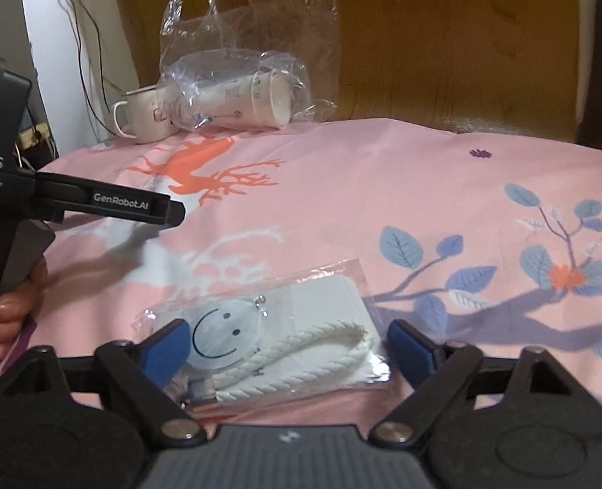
Operator: Which one is closer to the lens, point <127, 209> or point <391, 171>, in this image? Use a full sentence.
Robot: Between point <127, 209> and point <391, 171>, the one closer to the camera is point <127, 209>.
Operator: Nearer to camera: the packaged smiley keychain at pixel <266, 341>, or point <150, 233>? Use a full sentence.
Robot: The nearer to the camera, of the packaged smiley keychain at pixel <266, 341> and point <150, 233>, is the packaged smiley keychain at pixel <266, 341>.
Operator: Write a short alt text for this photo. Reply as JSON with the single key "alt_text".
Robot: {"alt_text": "A black gripper with blue pads reaches toward a small packaged item with a braided cord on a pink printed cloth."}
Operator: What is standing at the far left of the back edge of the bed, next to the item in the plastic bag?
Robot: It is a light-coloured mug with a handle.
Operator: What distance is there between point <482, 10> and the packaged smiley keychain at pixel <266, 341>? Use a full sentence.
Robot: The packaged smiley keychain at pixel <266, 341> lies at a distance from point <482, 10> of about 458 millimeters.
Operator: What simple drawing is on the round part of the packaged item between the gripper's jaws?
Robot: A smiley face
Operator: i need the depth for point <57, 72>
Use a full sentence.
Robot: The distance between the camera and point <57, 72> comes out to 563 millimeters.
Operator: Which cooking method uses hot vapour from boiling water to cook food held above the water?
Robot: Steaming
